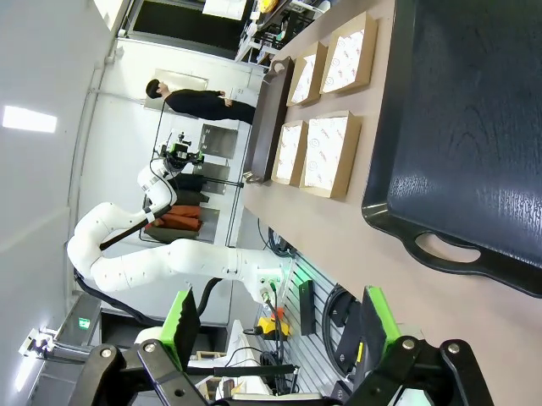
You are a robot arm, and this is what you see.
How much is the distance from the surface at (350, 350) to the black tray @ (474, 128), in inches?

20.6

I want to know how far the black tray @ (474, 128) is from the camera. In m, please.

0.259

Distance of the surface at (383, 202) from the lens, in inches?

15.2

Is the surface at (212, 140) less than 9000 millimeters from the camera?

yes

